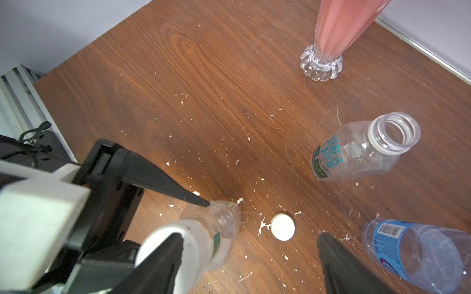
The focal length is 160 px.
Tell me if the tool tip is pointed at the dark-labelled bottle at (357, 152) with no more than 50 millimetres of miss.
Answer: no
lateral delta fingertips to the blue-labelled bottle at (418, 256)
Answer: 185 millimetres to the right
Does the TCP fall short of the loose white cap at (283, 227) after 84 millimetres along its heading?
Answer: yes
